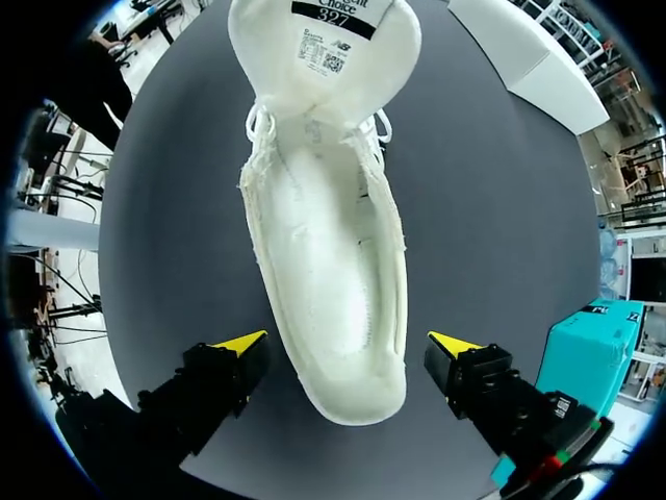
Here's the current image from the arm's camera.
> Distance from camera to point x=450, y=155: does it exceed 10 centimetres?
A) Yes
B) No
A)
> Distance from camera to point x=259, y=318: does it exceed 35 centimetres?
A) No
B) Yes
A)
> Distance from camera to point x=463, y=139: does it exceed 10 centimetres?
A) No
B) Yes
B)
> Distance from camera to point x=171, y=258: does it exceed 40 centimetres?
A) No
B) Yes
A)
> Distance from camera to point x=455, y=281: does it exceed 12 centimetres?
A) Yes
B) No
A)
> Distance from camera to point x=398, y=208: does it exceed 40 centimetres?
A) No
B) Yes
A)
